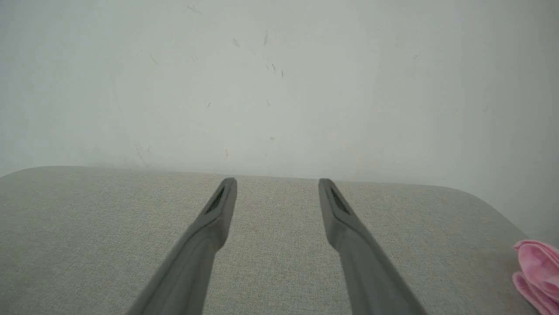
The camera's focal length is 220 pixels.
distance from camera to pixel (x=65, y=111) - 58.1 centimeters
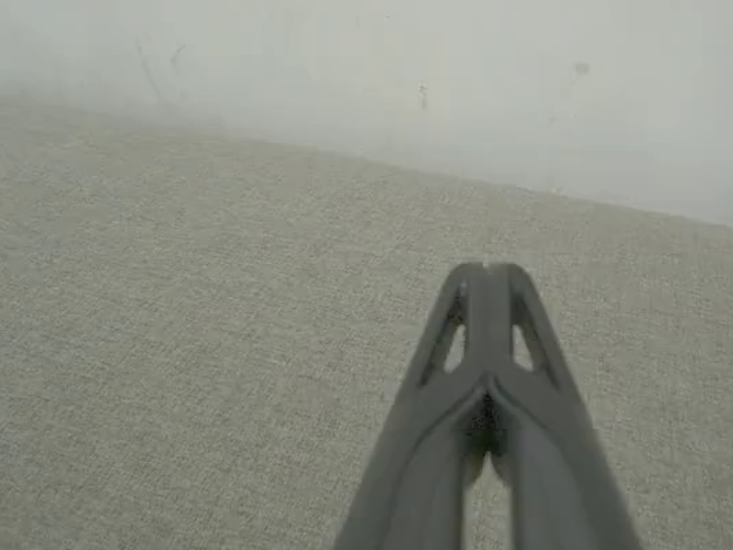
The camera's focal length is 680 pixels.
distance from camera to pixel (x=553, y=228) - 38.2 centimeters
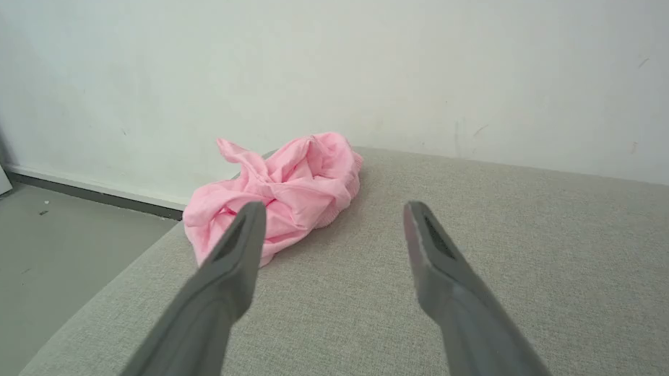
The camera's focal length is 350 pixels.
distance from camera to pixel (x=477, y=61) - 54.9 centimeters
